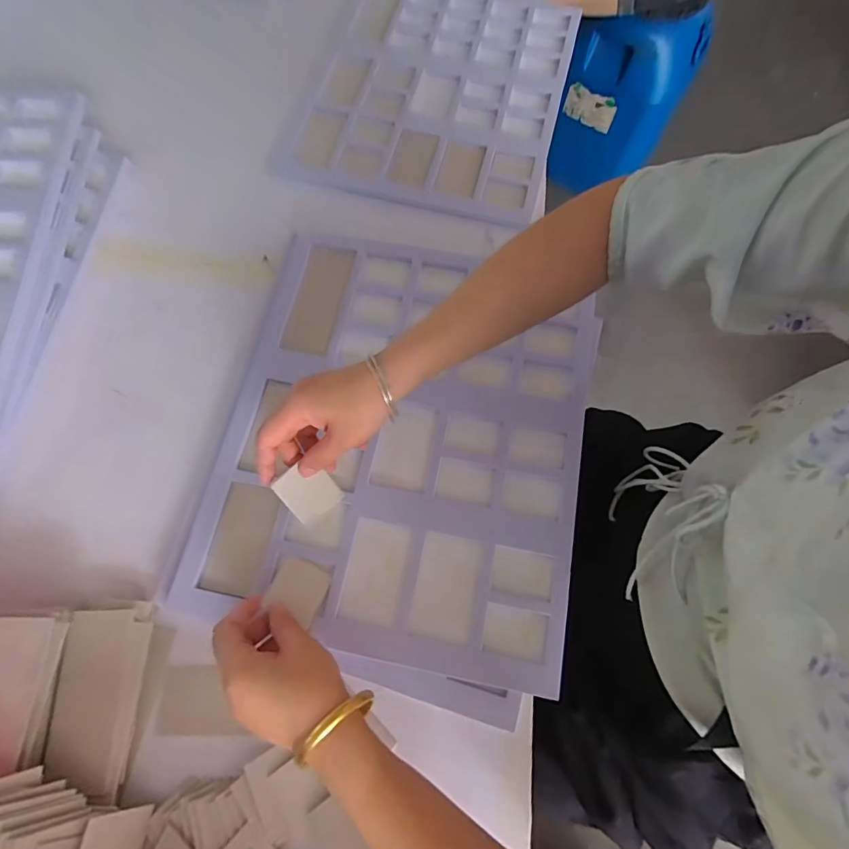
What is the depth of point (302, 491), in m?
0.391
